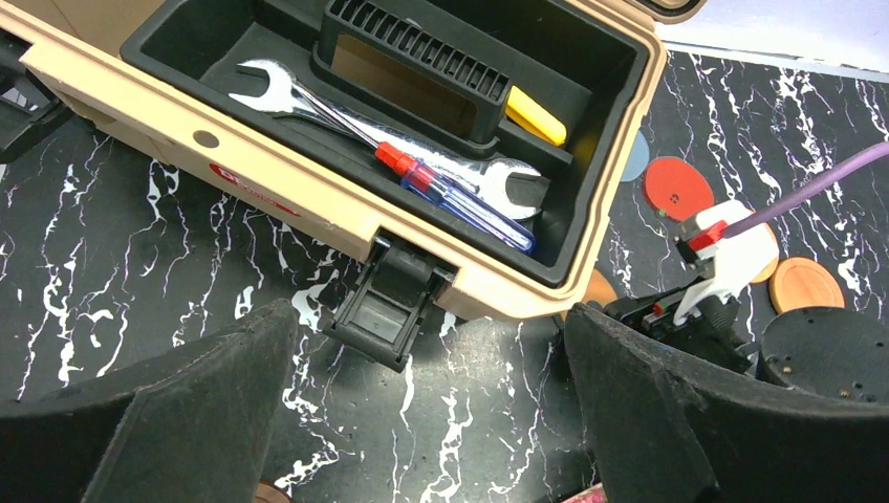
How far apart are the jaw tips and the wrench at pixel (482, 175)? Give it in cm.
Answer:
18.3
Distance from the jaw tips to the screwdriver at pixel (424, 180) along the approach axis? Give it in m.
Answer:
0.142
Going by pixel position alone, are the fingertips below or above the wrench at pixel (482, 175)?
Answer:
below
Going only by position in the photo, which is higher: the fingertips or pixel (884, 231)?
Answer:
pixel (884, 231)
